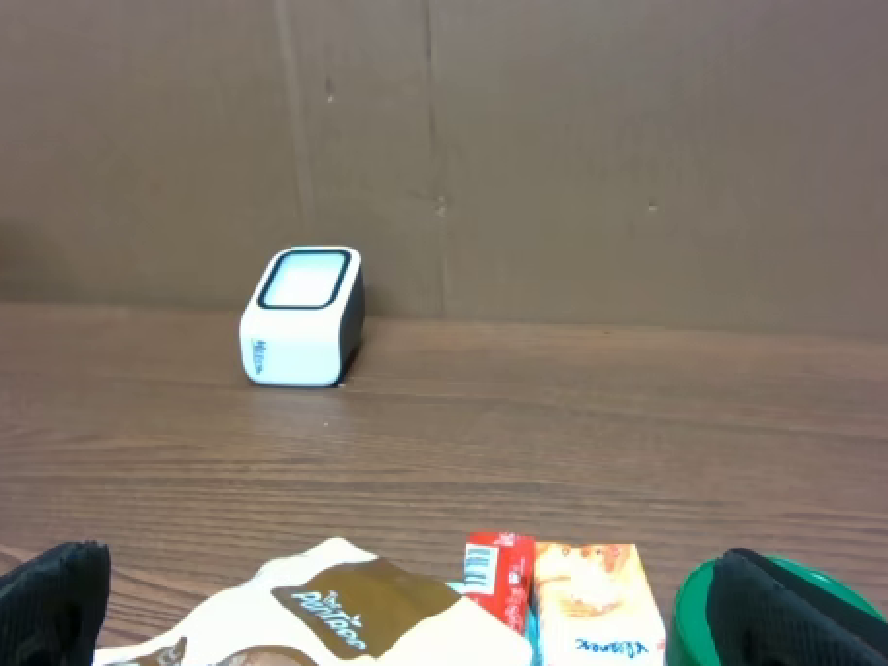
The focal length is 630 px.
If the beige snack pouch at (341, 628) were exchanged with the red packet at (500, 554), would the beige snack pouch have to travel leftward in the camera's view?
no
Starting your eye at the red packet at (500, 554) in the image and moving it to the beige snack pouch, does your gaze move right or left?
left
